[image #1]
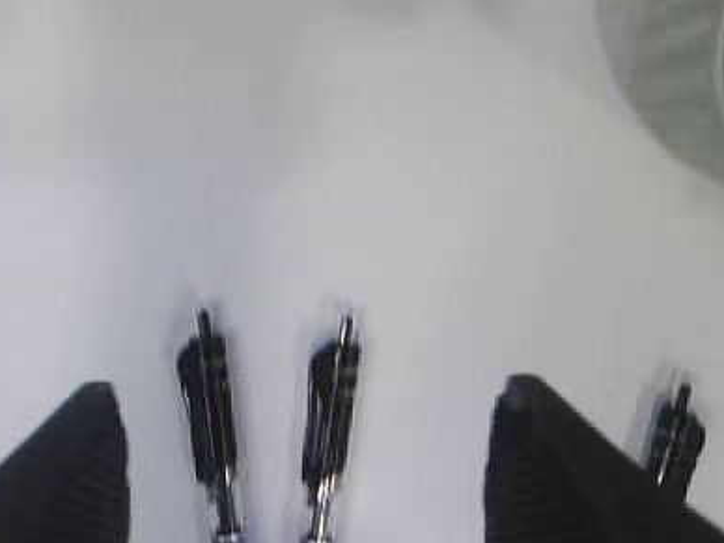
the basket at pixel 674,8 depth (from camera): 255 millimetres
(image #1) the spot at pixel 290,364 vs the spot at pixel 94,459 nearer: The spot at pixel 94,459
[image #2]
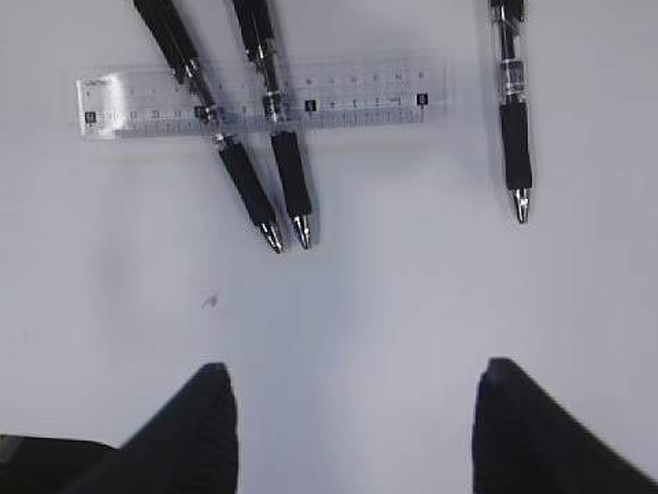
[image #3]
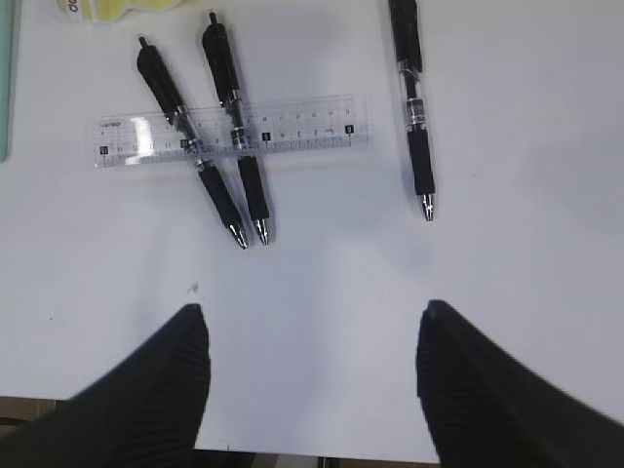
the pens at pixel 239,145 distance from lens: 289 millimetres
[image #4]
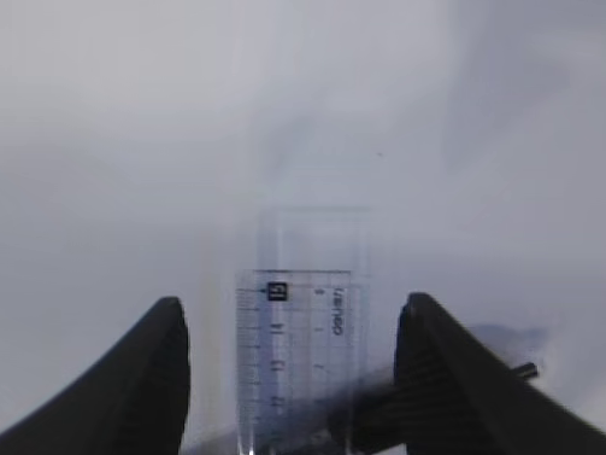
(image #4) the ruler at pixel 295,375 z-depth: 167 millimetres
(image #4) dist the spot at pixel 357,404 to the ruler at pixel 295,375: 19 millimetres
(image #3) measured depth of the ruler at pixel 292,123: 290 millimetres
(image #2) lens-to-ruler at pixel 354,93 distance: 302 millimetres
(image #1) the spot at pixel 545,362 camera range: 310 millimetres
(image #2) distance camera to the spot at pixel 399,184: 311 millimetres
